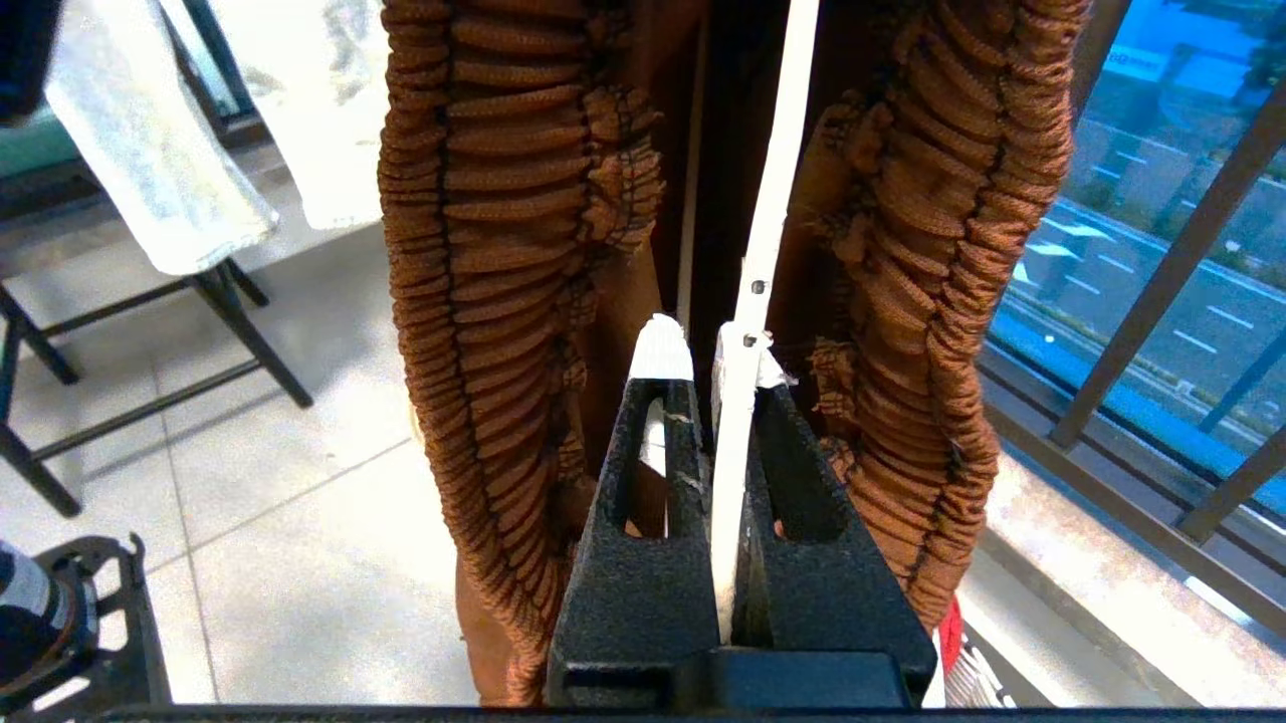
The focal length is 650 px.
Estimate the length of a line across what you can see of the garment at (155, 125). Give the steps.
Real size ~ 13.4 cm
Edge pixels: (89, 163), (195, 103)
Size in pixels = sqrt((195 - 89)**2 + (163 - 103)**2) = 122 px
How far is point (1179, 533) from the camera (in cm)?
55.1
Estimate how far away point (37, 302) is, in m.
1.312
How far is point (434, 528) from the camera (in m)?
1.043
